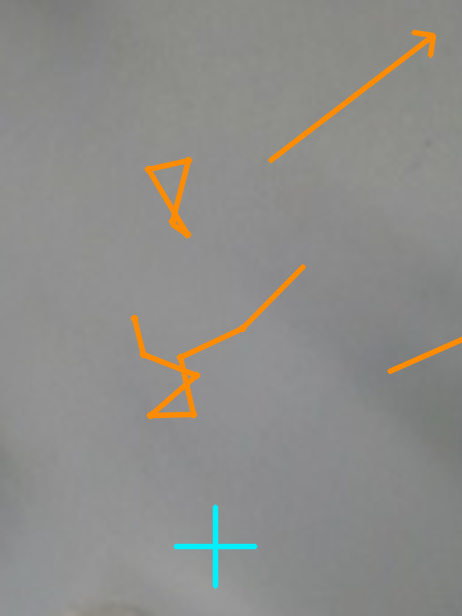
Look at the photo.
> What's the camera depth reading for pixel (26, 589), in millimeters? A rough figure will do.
Around 303 mm.
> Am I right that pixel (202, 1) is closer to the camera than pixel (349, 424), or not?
No.
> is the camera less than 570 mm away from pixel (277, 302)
Yes.
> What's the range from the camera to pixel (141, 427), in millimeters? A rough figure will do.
Around 287 mm.
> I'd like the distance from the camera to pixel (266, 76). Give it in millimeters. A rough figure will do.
Around 289 mm.
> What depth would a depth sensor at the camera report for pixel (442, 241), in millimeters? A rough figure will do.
Around 238 mm.
